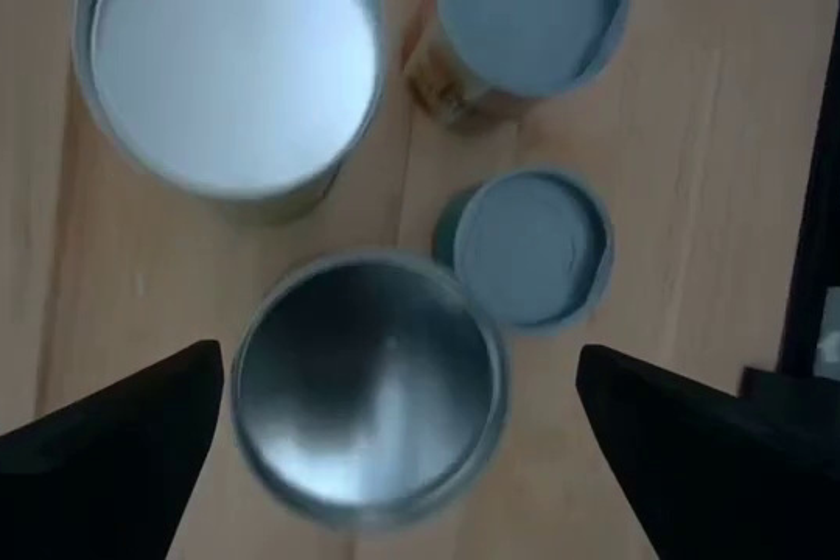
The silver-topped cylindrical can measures 2.7 inches across.
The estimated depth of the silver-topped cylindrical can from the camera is 4.8 inches.
